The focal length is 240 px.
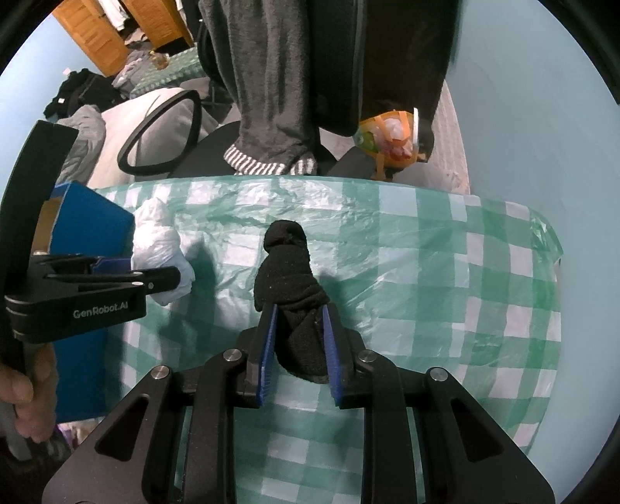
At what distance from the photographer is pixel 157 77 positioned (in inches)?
45.36

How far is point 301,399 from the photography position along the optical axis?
172mm

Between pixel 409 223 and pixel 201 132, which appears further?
pixel 201 132

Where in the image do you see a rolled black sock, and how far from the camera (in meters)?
[291, 271], 0.128 meters

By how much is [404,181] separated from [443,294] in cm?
46.9

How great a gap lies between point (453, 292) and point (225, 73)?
1.957 feet

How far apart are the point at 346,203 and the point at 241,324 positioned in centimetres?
14.3

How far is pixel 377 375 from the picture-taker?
2.59 inches

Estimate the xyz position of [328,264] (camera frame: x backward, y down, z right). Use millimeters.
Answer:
(-201, 11, 24)

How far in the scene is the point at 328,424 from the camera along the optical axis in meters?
0.16

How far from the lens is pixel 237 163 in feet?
1.72

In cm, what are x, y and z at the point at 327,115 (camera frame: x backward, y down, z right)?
(-38.2, -24.5, 4.9)

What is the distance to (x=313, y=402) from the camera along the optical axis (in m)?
0.17

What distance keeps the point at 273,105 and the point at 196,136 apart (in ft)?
1.02

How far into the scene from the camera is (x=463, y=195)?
190mm

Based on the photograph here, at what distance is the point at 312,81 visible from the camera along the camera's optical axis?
346 mm

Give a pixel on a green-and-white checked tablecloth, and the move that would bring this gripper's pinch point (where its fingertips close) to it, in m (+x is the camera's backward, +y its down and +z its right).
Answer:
[426, 271], offset (-0.051, -0.020, 0.105)

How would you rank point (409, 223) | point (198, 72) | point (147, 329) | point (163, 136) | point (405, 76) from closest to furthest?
1. point (409, 223)
2. point (147, 329)
3. point (405, 76)
4. point (163, 136)
5. point (198, 72)

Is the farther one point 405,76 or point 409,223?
point 405,76
